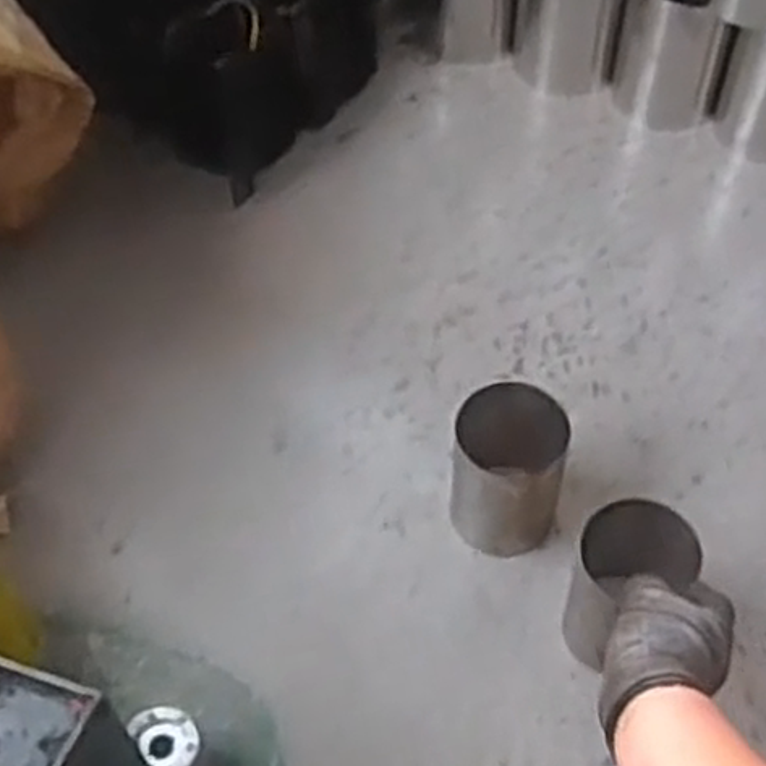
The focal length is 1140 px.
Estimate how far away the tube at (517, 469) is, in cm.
93.5
